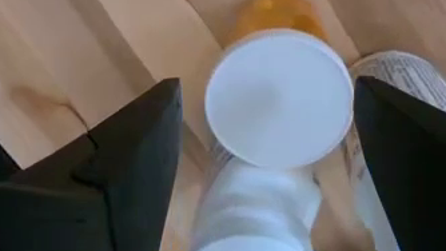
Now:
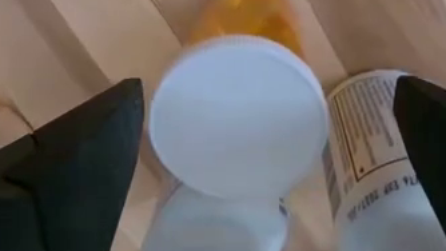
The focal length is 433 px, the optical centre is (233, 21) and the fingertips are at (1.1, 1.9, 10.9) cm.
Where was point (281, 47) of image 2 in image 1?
[311, 37]
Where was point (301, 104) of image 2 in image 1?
[330, 84]
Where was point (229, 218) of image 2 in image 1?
[273, 186]
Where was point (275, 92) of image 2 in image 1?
[309, 74]
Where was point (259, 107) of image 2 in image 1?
[297, 87]
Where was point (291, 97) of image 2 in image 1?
[322, 79]
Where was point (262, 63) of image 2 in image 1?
[296, 52]
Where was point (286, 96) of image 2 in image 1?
[317, 79]
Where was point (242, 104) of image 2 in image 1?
[283, 85]
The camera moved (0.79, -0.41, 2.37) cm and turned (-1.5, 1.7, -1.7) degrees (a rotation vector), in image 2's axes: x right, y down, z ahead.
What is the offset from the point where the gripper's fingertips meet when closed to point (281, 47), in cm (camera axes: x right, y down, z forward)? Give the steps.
In image 1: (311, 37)
Lens distortion: small
Corrected for the turn = (311, 37) rotated by (1.5, -1.7, 1.7) degrees = (297, 28)
Disparity in y = 28 - 47 = -19 px
Pixels from centre = 28 - 21 = 7 px
Depth = (focal length * move down - pixels from centre * move ahead) / disparity = (433 * (-0.41) - 7 * 2.37) / (-19) = (-177.53 - 16.59) / (-19) = -194.12 / (-19) = 10.2 cm
Right of the camera = (x - centre x) * depth / focal length = (281 - 233) * 10.2 / 433 = 1.1 cm
Down from the camera = (y - centre y) * depth / focal length = (47 - 21) * 10.2 / 433 = 0.6 cm
Offset = (right, down, depth) - fingertips = (1.1, 0.6, 10.2) - (1.1, 1.9, 10.9) = (0.0, -1.3, -0.7) cm
If I closed now, would that point be between the fingertips? maybe
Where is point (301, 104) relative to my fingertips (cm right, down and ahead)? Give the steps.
In image 1: (330, 84)
Lens distortion: small
Corrected for the turn = (330, 84) rotated by (1.5, -1.7, 1.7) degrees = (315, 75)
Disparity in y = 75 - 104 = -29 px
Pixels from centre = 75 - 21 = 54 px
Depth = (focal length * move down - pixels from centre * move ahead) / disparity = (433 * (-0.41) - 54 * 2.37) / (-29) = (-177.53 - 127.98) / (-29) = -305.51 / (-29) = 10.5 cm
Right of the camera = (x - centre x) * depth / focal length = (301 - 233) * 10.5 / 433 = 1.6 cm
Down from the camera = (y - centre y) * depth / focal length = (104 - 21) * 10.5 / 433 = 2.0 cm
Offset = (right, down, depth) - fingertips = (1.6, 2.0, 10.5) - (1.1, 1.9, 10.9) = (0.5, 0.1, -0.4) cm
If I closed now, would that point be between the fingertips? yes
